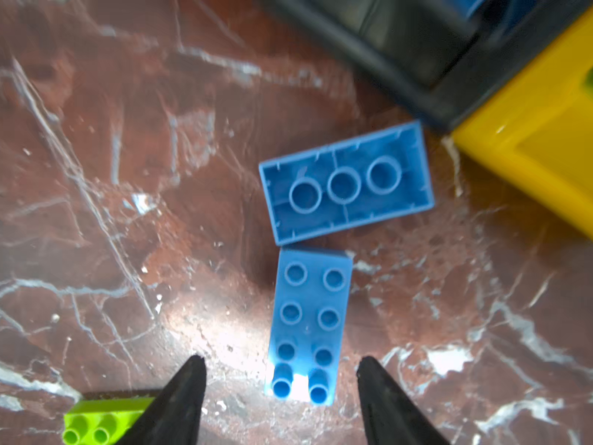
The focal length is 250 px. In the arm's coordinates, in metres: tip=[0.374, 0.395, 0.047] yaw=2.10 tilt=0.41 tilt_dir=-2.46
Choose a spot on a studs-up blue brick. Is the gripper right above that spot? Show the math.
Studs-up blue brick: pixel (310, 323)
Spot straight below the gripper: (282, 346)
Offset right in the image: about 0.012 m
Offset up in the image: about 0.009 m
Image right, in the arm's axes = (cos(yaw), sin(yaw)) = (cos(2.10), sin(2.10)) = (-0.505, 0.863)
Image up, in the arm's axes = (-sin(yaw), cos(yaw)) = (-0.863, -0.505)
Move = offset right * image right + offset up * image up = 0.012 * (-0.505, 0.863) + 0.009 * (-0.863, -0.505) = (-0.014, 0.006) m
Target = tip + move = (0.374, 0.395) + (-0.014, 0.006) = (0.360, 0.401) m
Distance to move = sqrt((-0.014)^2 + 0.006^2) = 0.015 m
Lined up (within 0.02 m)? 0.015 < 0.02, so yes
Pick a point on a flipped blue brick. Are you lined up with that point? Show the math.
Flipped blue brick: pixel (346, 181)
Spot straight below the gripper: (282, 346)
Offset right in the image: about 0.025 m
Offset up in the image: about 0.066 m
Image right, in the arm's axes = (cos(yaw), sin(yaw)) = (cos(2.10), sin(2.10)) = (-0.505, 0.863)
Image up, in the arm's axes = (-sin(yaw), cos(yaw)) = (-0.863, -0.505)
Move = offset right * image right + offset up * image up = 0.025 * (-0.505, 0.863) + 0.066 * (-0.863, -0.505) = (-0.070, -0.012) m
Target = tip + move = (0.374, 0.395) + (-0.070, -0.012) = (0.304, 0.383) m
Distance to move = sqrt((-0.070)^2 + (-0.012)^2) = 0.071 m
Lined up (within 0.02 m)? 0.071 >= 0.02, so no
